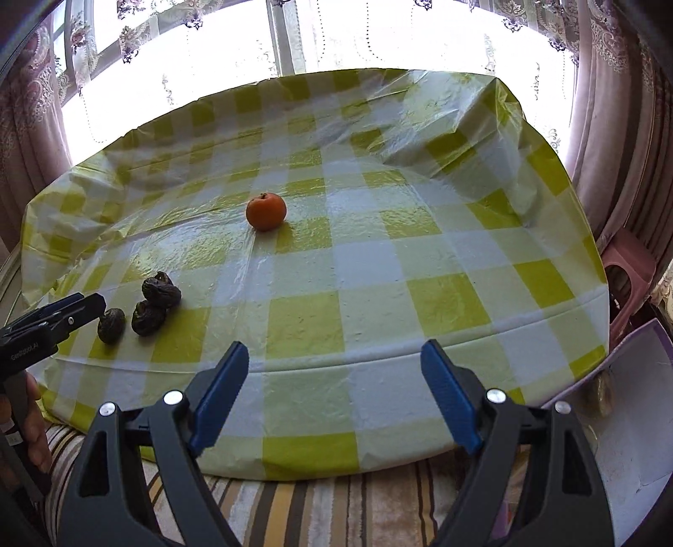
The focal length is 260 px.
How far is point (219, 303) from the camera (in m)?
0.22
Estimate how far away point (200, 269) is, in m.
0.25
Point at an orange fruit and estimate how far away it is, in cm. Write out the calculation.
Location: (266, 211)
Endpoints: (247, 221), (285, 203)
Size in the image = √((285 - 247)² + (221 - 203)²) = 42 px
Actual size ≈ 4.7 cm
Depth = focal length · actual size / size in the image = 260 · 4.7 / 42 = 29.1 cm
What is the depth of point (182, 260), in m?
0.27
